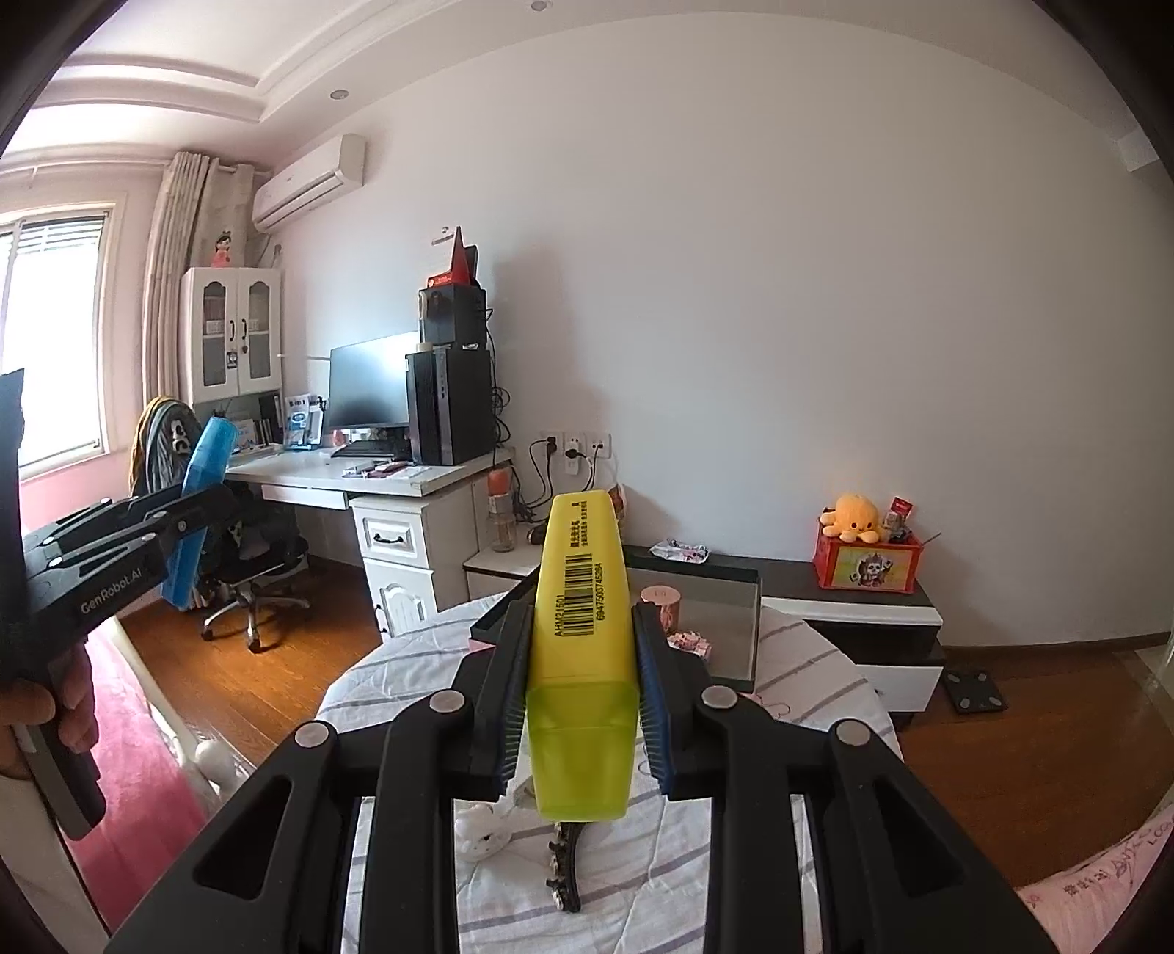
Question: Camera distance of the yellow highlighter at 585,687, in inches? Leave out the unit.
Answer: 3.6

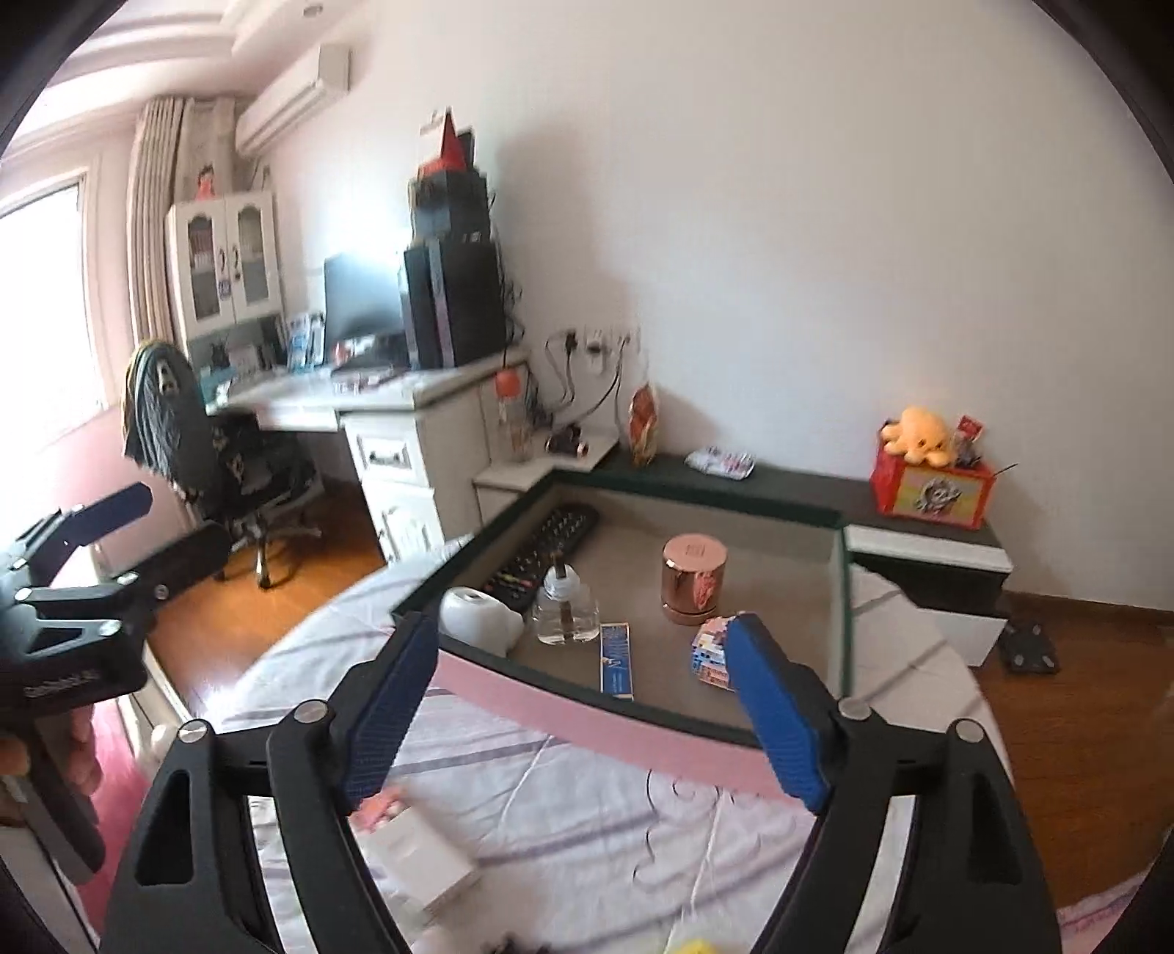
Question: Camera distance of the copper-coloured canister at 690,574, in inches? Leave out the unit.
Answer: 11.8

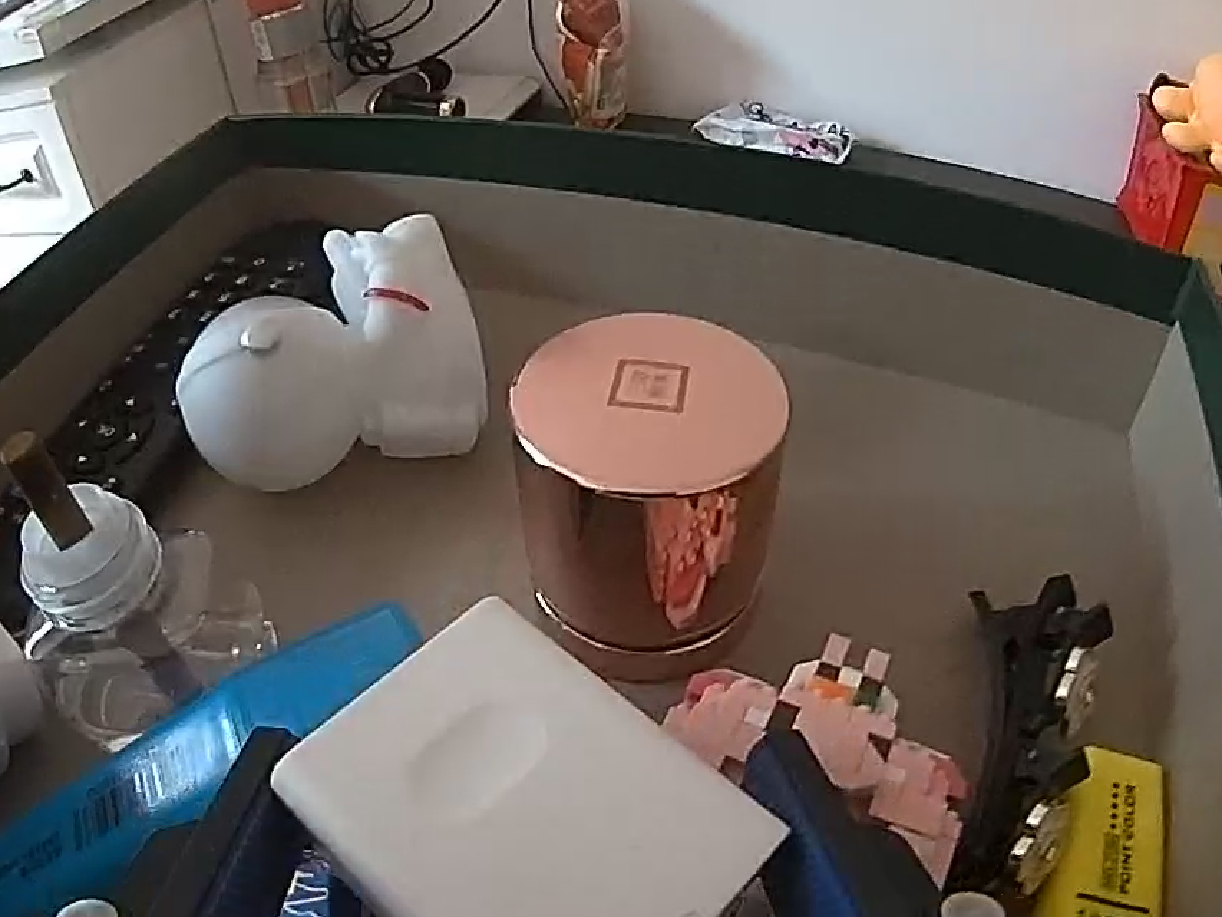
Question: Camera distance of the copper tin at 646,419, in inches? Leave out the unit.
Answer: 5.4

